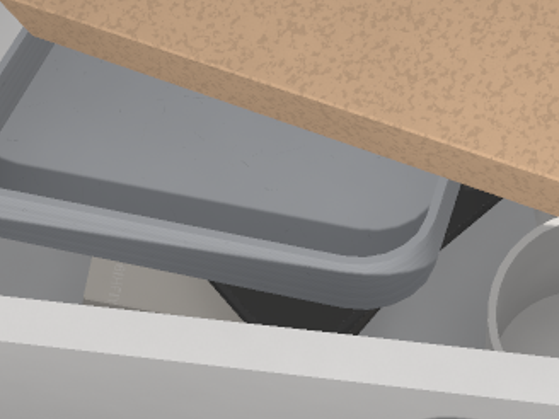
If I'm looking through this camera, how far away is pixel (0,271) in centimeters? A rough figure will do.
68 cm
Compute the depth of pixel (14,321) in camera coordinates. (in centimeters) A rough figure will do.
44 cm
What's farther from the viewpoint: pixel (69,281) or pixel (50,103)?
pixel (69,281)
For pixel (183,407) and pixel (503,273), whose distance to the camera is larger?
pixel (503,273)
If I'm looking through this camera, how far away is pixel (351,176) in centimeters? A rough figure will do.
54 cm
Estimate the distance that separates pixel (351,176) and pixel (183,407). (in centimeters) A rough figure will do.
11 cm
